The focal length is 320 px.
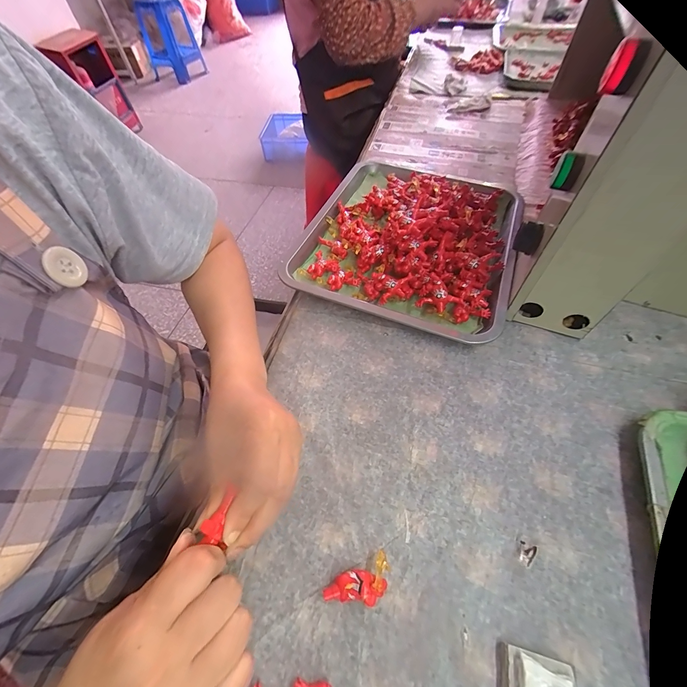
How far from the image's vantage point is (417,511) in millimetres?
251

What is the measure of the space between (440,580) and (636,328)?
33.5 centimetres

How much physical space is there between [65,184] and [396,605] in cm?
33.4

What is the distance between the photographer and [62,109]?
17.3cm

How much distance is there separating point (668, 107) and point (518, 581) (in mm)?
324

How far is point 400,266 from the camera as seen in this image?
14.29 inches

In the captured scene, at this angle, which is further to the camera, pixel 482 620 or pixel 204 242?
pixel 204 242

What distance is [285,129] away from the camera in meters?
2.177

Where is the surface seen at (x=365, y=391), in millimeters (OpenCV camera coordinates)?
(22, 46, 311)

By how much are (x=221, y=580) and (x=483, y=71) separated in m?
1.167

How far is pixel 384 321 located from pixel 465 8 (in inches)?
59.88

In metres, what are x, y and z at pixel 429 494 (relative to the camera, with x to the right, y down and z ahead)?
(0.069, 0.122, 0.258)

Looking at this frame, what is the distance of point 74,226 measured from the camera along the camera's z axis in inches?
7.62

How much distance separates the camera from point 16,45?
0.162 m

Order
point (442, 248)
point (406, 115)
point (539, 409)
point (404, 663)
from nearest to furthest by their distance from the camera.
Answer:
point (404, 663) < point (539, 409) < point (442, 248) < point (406, 115)

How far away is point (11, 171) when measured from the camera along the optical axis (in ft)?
0.539

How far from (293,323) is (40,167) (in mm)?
229

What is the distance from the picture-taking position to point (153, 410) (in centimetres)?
25.8

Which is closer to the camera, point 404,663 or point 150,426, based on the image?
point 404,663

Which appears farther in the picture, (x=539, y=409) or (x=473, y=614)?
(x=539, y=409)

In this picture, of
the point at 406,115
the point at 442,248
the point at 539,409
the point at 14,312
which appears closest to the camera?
the point at 14,312

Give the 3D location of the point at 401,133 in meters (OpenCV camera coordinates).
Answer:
(0.117, -0.422, 0.640)

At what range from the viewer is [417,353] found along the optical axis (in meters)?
0.335
